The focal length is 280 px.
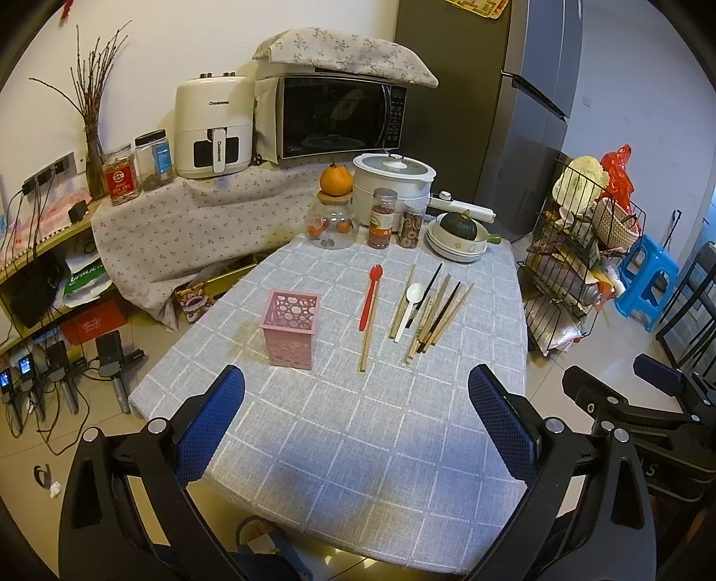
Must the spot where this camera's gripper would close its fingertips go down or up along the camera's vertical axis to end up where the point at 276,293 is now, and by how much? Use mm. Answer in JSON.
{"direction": "up", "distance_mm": 33}

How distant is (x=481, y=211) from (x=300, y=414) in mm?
711

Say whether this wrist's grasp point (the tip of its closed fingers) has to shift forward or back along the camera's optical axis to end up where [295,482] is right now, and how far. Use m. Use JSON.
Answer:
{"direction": "forward", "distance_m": 0.155}

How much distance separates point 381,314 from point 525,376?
0.31 metres

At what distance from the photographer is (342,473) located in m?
0.30

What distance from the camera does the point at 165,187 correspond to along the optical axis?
0.56 metres

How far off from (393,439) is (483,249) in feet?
1.77

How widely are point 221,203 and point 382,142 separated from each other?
55.8cm

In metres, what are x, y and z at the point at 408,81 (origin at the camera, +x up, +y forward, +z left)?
(0.687, 0.690, -0.165)

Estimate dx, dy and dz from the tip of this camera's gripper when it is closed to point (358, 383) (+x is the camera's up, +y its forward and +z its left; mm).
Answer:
(-108, 284, -1)

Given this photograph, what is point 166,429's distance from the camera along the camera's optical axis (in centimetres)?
6.3

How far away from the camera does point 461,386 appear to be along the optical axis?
42.0 centimetres

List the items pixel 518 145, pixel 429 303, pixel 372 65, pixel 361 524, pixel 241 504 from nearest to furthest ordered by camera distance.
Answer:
pixel 361 524
pixel 241 504
pixel 429 303
pixel 372 65
pixel 518 145

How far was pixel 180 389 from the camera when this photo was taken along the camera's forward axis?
1.170 feet

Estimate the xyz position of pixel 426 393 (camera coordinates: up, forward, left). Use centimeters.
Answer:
(-16.1, 40.8, -10.9)

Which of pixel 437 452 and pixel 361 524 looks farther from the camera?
pixel 437 452

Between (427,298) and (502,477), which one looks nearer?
(502,477)

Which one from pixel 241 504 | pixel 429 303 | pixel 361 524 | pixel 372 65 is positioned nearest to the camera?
pixel 361 524

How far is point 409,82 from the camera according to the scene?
696 millimetres

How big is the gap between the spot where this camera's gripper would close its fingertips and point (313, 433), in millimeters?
274

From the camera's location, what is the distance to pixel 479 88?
69.0 centimetres

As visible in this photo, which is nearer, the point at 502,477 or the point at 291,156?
the point at 502,477

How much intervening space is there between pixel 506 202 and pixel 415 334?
0.84 m

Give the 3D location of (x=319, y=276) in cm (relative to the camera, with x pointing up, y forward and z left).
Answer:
(3.5, 59.7, 8.3)

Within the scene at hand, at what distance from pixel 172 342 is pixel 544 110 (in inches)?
64.04

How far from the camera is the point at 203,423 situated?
77 millimetres

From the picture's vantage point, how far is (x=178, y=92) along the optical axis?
1.531ft
